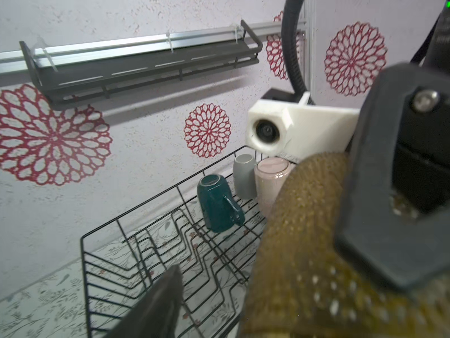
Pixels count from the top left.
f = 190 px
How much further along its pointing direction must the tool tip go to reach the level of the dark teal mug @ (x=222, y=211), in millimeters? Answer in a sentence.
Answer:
Measured along the approach axis, the fingertips are short of the dark teal mug @ (x=222, y=211) by 270 millimeters.
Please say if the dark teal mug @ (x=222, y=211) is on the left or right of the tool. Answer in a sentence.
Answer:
To line up with the dark teal mug @ (x=222, y=211), the gripper must shift left.
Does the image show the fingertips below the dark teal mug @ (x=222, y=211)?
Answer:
Yes.
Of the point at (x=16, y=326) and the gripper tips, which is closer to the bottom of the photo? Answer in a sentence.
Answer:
The point at (x=16, y=326) is nearer the bottom of the photo than the gripper tips.
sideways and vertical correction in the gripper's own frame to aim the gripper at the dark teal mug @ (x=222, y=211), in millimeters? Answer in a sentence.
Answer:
The alignment correction needed for the dark teal mug @ (x=222, y=211) in the gripper's frame is 61 millimeters left and 184 millimeters down.
